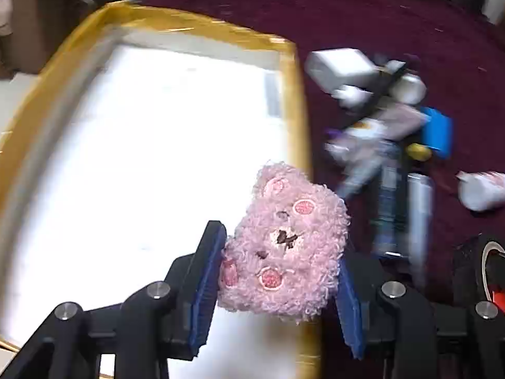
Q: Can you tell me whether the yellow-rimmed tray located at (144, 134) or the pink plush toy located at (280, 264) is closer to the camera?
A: Looks like the pink plush toy.
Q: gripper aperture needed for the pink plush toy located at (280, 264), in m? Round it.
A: Approximately 0.04 meters.
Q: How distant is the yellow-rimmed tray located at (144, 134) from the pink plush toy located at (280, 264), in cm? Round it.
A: They're about 17 centimeters apart.
